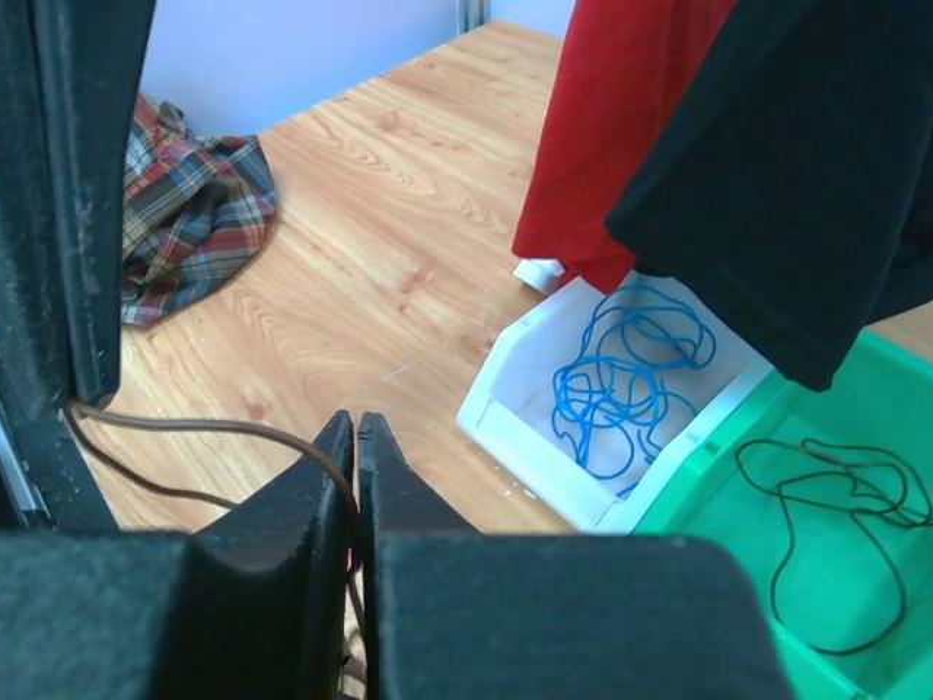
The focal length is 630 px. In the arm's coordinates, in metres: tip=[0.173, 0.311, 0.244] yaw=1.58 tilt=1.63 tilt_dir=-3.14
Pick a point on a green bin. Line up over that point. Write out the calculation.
Green bin: at (898, 404)
Spot straight below the gripper: (420, 698)
Gap right in the image: about 0.268 m
Gap up in the image: about 0.122 m
Image right, in the arm's axes = (cos(yaw), sin(yaw)) = (cos(1.58), sin(1.58)) = (-0.009, 1.000)
Image up, in the arm's axes = (-sin(yaw), cos(yaw)) = (-1.000, -0.009)
Move = gap right * image right + gap up * image up = 0.268 * (-0.009, 1.000) + 0.122 * (-1.000, -0.009) = (-0.124, 0.267) m
Target = tip + move = (0.173, 0.311) + (-0.124, 0.267) = (0.049, 0.578) m
Length of the move = sqrt((-0.124)^2 + 0.267^2) = 0.294 m
Already lined up (within 0.02 m)? 0.294 >= 0.02, so no
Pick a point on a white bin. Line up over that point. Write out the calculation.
White bin: at (508, 404)
Spot straight below the gripper: (420, 698)
Gap right in the image: about 0.063 m
Gap up in the image: about 0.161 m
Image right, in the arm's axes = (cos(yaw), sin(yaw)) = (cos(1.58), sin(1.58)) = (-0.009, 1.000)
Image up, in the arm's axes = (-sin(yaw), cos(yaw)) = (-1.000, -0.009)
Move = gap right * image right + gap up * image up = 0.063 * (-0.009, 1.000) + 0.161 * (-1.000, -0.009) = (-0.162, 0.062) m
Target = tip + move = (0.173, 0.311) + (-0.162, 0.062) = (0.011, 0.373) m
Length of the move = sqrt((-0.162)^2 + 0.062^2) = 0.173 m
Already lined up (within 0.02 m)? 0.173 >= 0.02, so no
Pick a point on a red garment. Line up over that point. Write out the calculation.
Red garment: at (637, 40)
Spot straight below the gripper: (420, 698)
Gap right in the image: about 0.115 m
Gap up in the image: about 0.192 m
Image right, in the arm's axes = (cos(yaw), sin(yaw)) = (cos(1.58), sin(1.58)) = (-0.009, 1.000)
Image up, in the arm's axes = (-sin(yaw), cos(yaw)) = (-1.000, -0.009)
Move = gap right * image right + gap up * image up = 0.115 * (-0.009, 1.000) + 0.192 * (-1.000, -0.009) = (-0.193, 0.113) m
Target = tip + move = (0.173, 0.311) + (-0.193, 0.113) = (-0.020, 0.424) m
Length of the move = sqrt((-0.193)^2 + 0.113^2) = 0.224 m
Already lined up (within 0.02 m)? 0.224 >= 0.02, so no
